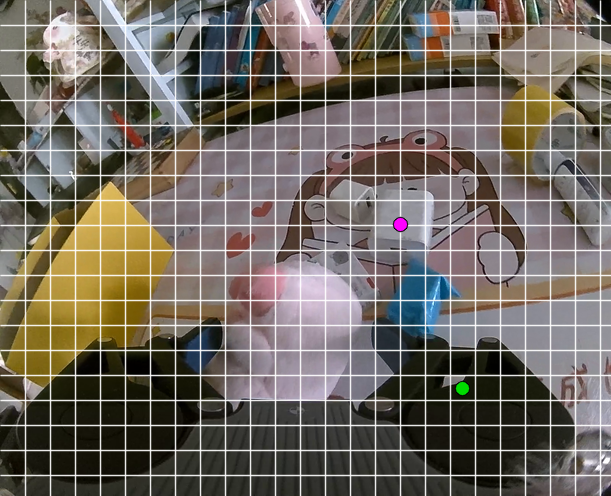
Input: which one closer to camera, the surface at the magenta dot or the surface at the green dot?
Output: the surface at the green dot
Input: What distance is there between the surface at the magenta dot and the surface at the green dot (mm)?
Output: 147 mm
